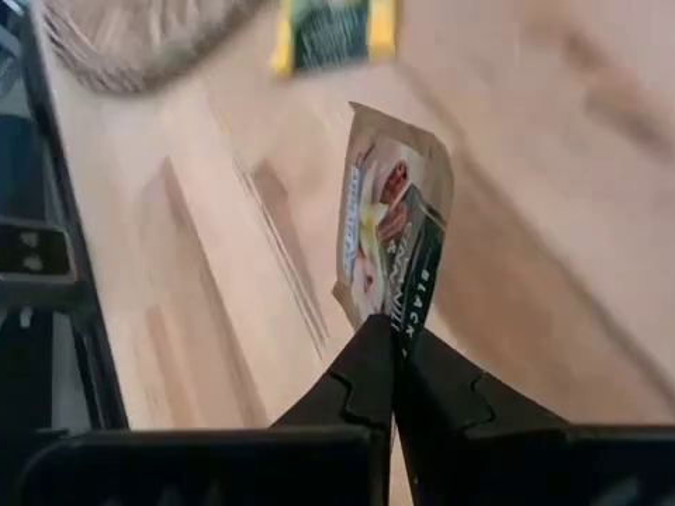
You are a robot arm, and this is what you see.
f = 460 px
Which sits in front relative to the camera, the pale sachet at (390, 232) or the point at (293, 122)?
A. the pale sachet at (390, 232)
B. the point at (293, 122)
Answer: A
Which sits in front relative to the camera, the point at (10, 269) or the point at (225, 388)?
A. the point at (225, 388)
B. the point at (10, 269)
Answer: A
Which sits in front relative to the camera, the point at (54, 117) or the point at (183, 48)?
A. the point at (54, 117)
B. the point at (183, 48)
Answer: B
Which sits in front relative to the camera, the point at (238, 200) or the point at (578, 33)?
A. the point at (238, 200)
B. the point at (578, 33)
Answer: B
